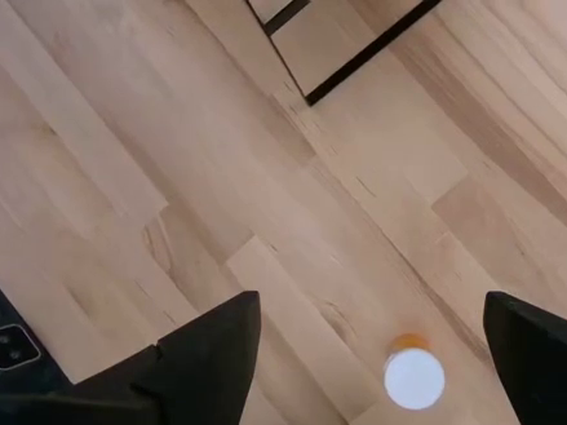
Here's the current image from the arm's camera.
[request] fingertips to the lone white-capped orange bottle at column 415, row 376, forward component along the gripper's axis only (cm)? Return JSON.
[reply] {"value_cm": 16.0}
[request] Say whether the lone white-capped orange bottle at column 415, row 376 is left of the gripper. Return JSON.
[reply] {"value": false}
